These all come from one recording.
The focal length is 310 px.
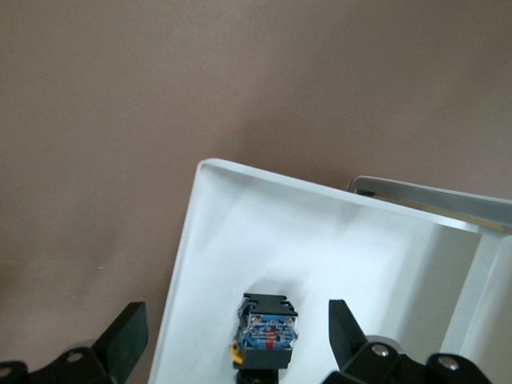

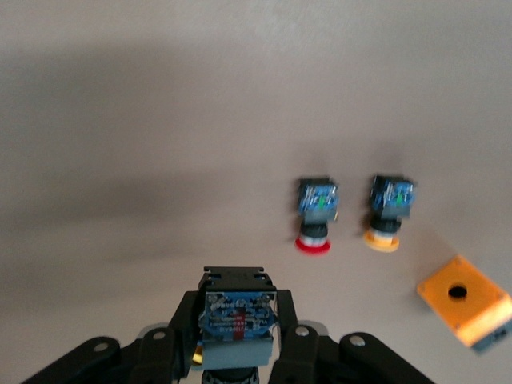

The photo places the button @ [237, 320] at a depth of 14.3 centimeters.
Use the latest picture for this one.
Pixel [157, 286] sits 34.6 centimeters from the camera.
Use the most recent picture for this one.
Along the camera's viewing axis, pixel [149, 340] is 11.2 centimeters out.
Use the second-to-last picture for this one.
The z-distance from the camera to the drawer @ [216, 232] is 21.4 centimeters.
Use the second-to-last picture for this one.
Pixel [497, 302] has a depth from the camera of 17.2 centimeters.
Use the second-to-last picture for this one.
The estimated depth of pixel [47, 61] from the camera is 24.2 centimeters.
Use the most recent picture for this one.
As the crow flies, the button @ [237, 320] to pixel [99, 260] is 23.6 centimeters.
